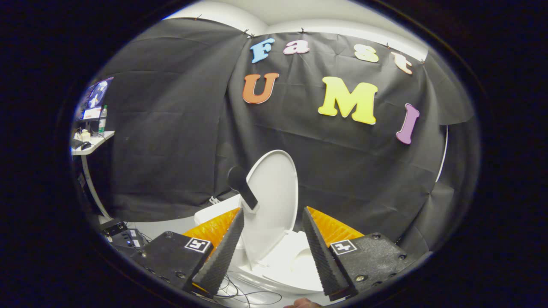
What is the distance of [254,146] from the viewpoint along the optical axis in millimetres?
1254

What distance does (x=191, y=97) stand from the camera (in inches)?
35.28

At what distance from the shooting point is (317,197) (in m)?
1.01

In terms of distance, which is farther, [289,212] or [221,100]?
[221,100]

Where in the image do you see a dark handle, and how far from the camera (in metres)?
(242, 186), 0.239 metres

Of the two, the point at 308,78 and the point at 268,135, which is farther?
the point at 268,135

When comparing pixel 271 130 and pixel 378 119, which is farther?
pixel 271 130

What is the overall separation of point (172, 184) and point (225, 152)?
66.7cm

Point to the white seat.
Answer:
(295,265)

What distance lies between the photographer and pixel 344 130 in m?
0.84

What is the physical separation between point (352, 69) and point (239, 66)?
1.07m

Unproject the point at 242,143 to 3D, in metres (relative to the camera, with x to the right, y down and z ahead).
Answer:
(-0.341, -0.144, 1.282)

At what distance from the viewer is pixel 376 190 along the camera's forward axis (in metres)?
0.78

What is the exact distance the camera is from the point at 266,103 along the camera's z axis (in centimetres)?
112.1

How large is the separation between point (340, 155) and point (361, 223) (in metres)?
0.70

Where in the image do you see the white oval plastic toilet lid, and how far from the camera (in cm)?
(274,201), 39.4 cm

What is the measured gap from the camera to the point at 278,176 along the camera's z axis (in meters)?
0.41

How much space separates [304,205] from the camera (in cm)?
108.3

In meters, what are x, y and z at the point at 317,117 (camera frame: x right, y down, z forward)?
(0.280, -0.319, 0.925)

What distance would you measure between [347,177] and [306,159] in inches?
13.65
